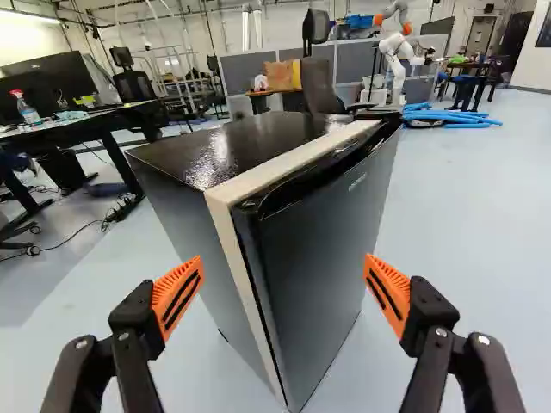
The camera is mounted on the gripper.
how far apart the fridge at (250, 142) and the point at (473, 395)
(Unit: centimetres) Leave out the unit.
39.2
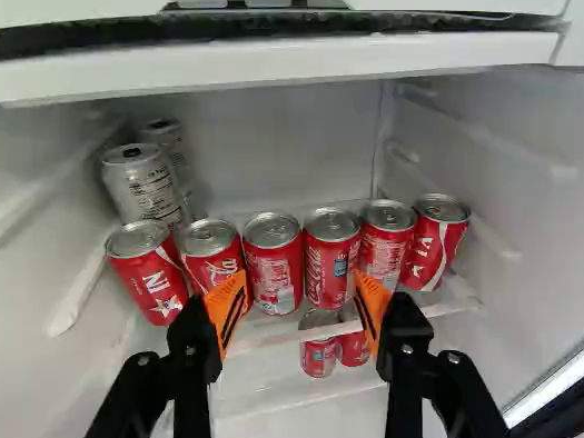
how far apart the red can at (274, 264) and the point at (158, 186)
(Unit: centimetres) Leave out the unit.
14.4
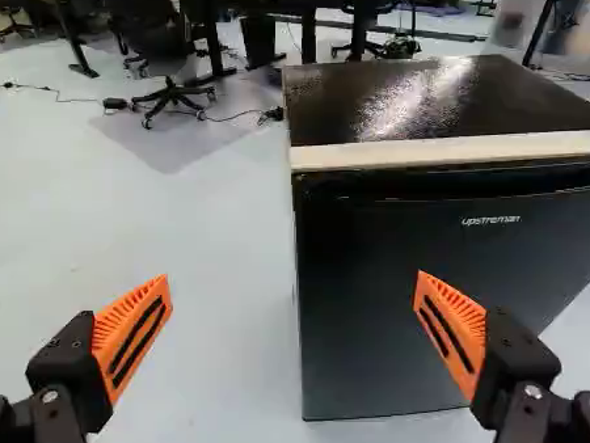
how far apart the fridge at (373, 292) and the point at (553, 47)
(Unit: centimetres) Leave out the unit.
361.0
